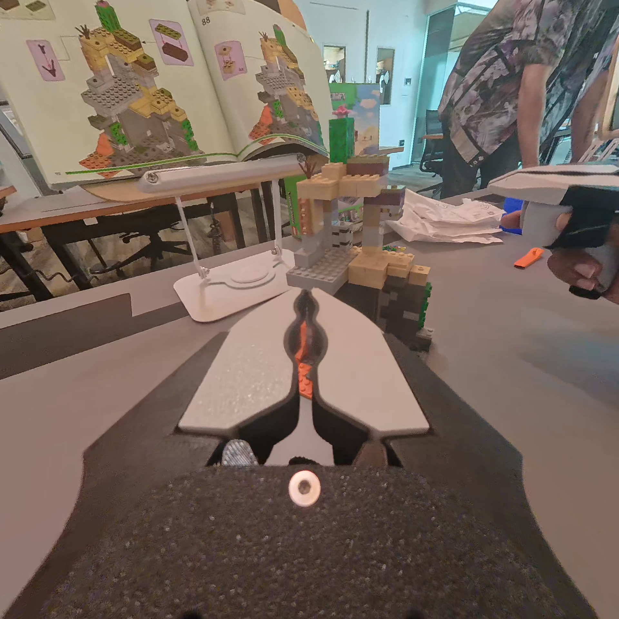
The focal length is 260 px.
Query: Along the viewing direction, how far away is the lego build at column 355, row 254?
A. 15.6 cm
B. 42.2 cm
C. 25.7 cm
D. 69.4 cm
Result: C.
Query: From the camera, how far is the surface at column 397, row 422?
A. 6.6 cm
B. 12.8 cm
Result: A.
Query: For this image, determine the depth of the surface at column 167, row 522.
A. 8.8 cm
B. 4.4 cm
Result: B.
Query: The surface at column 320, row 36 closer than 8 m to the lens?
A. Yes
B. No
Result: A.
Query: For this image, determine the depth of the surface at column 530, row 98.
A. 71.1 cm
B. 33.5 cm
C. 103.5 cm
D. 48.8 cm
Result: C.
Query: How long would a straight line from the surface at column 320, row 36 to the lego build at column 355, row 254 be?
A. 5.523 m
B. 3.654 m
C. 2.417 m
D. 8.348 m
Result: A.
